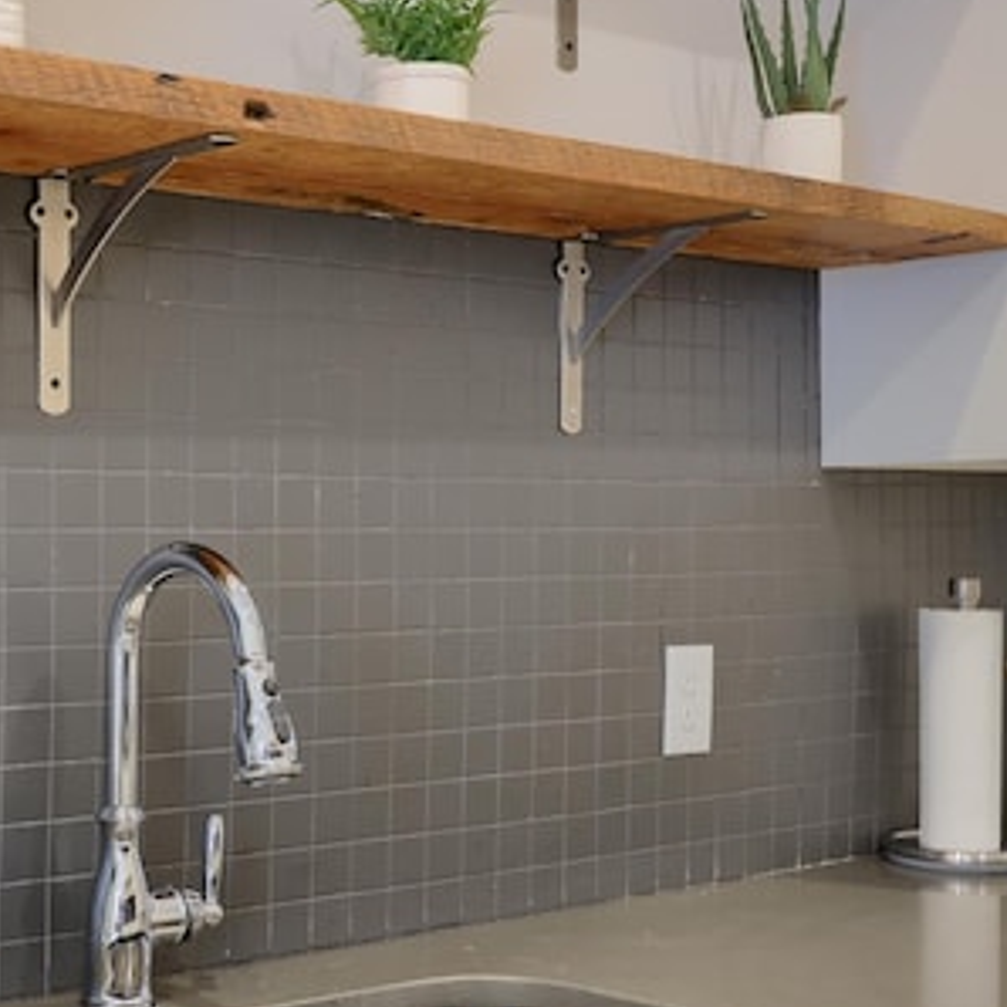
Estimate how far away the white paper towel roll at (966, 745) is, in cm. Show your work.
Endpoints: (960, 606), (960, 854)
True size ≈ 27.9 cm
Size in pixels = 854 - 606 = 248 px
Focal length ≈ 2060 px
Distance = focal length * true size / size in pixels = 2060 * 27.9 / 248 = 231.8 cm
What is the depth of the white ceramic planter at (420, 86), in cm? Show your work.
Endpoints: (367, 79), (472, 91)
True size ≈ 9.0 cm
Size in pixels = sqrt((472 - 367)^2 + (91 - 79)^2) = 106 px
Distance = focal length * true size / size in pixels = 2060 * 9.0 / 106 = 174.9 cm
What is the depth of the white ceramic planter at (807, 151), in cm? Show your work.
Endpoints: (760, 146), (844, 146)
True size ≈ 8.7 cm
Size in pixels = 844 - 760 = 84 px
Distance = focal length * true size / size in pixels = 2060 * 8.7 / 84 = 213.4 cm
